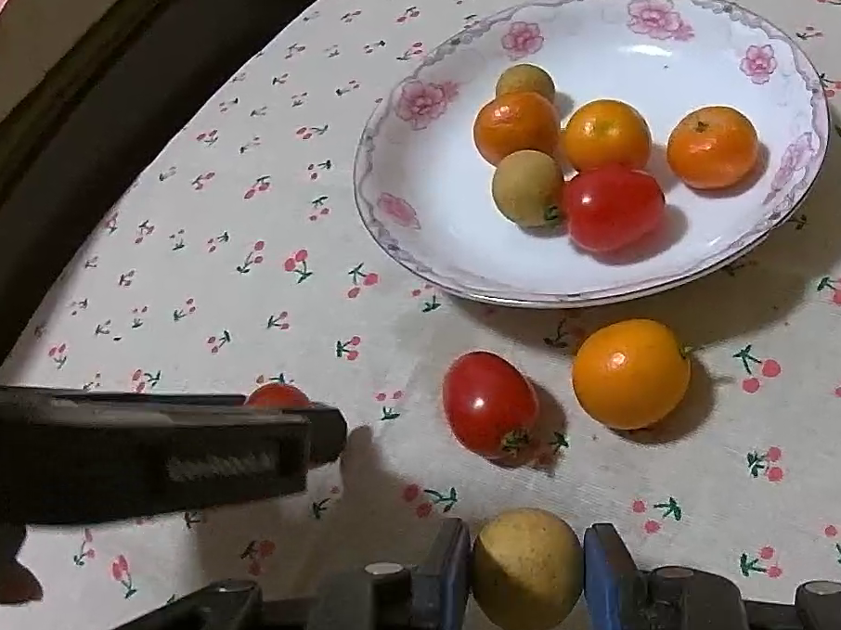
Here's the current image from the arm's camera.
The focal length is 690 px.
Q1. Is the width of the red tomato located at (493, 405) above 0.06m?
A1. Nope.

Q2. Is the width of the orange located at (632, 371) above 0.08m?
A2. Nope.

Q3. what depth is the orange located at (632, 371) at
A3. Roughly 0.198m.

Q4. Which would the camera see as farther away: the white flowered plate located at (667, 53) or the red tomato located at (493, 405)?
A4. That would be the white flowered plate.

